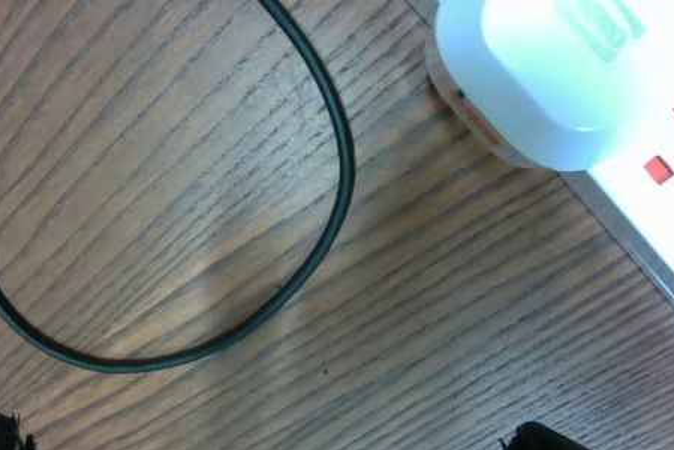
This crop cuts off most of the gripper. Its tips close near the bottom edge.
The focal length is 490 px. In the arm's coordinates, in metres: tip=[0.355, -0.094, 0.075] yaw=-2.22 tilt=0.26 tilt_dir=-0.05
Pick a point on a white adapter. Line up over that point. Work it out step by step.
White adapter: at (602, 90)
Going straight down, the gripper lands at: (312, 315)
Error right in the image ≈ 0.061 m
Error up in the image ≈ 0.069 m
Image right, in the arm's axes = (cos(yaw), sin(yaw)) = (cos(-2.22), sin(-2.22)) = (-0.605, -0.797)
Image up, in the arm's axes = (-sin(yaw), cos(yaw)) = (0.797, -0.605)
Move = error right × image right + error up × image up = 0.061 × (-0.605, -0.797) + 0.069 × (0.797, -0.605) = (0.018, -0.090) m
New position = tip + move = (0.355, -0.094) + (0.018, -0.090) = (0.373, -0.184) m
Distance to move = √(0.018² + (-0.090)²) = 0.092 m
Lined up before moving (within 0.02 m)? 0.092 ≥ 0.02, so no
